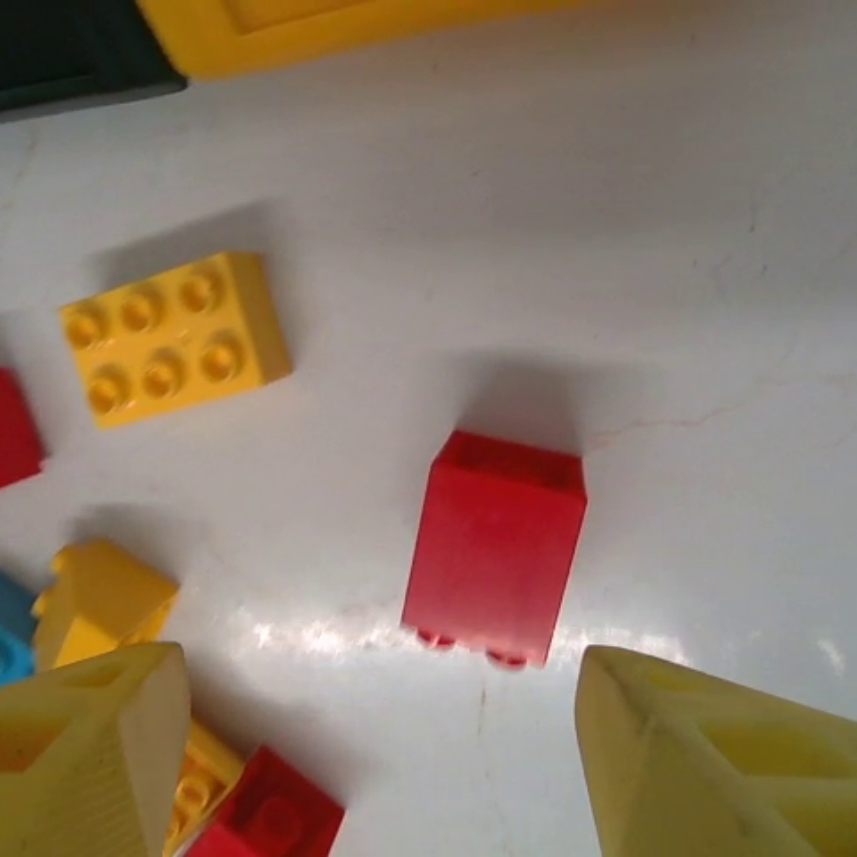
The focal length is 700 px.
<question>How far ahead of your fingertips is the red block at (506, 504), counting only the way the gripper faces in mm? Leave out the unit.</question>
<answer>50</answer>
<question>What side-to-side motion aligns the claw with the red block at (506, 504) in mm? Leave out the unit. Use signs: + is right.</question>
<answer>25</answer>
